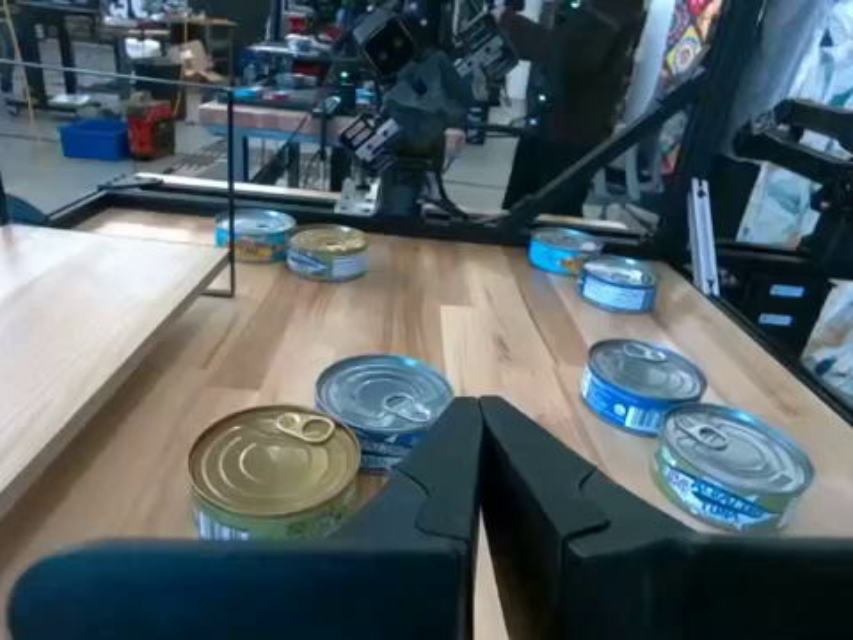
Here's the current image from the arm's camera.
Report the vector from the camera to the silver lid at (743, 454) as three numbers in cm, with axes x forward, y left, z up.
(34.1, -18.7, -7.7)
